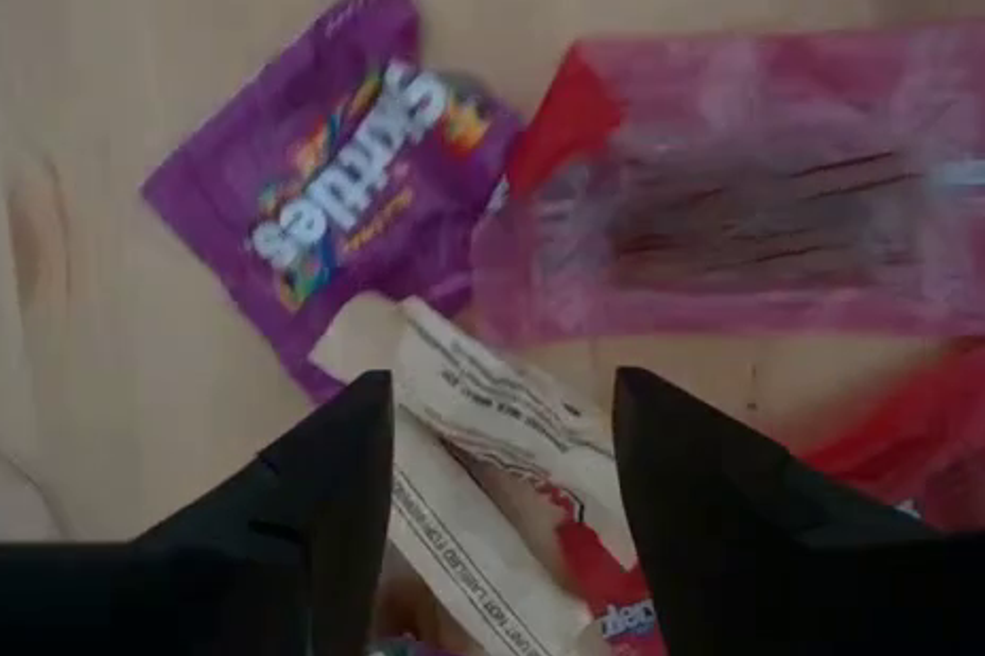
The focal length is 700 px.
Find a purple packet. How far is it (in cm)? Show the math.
Position in the image: (323, 190)
Edge pixels: (234, 299), (475, 87)
Apparent size = √((475 - 234)² + (299 - 87)²) = 321 px
Physical size ≈ 7.4 cm
Distance = focal length · physical size / apparent size = 700 · 7.4 / 321 = 16.1 cm
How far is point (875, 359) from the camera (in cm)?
14.9
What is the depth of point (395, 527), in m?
0.155
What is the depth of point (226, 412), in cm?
16.7
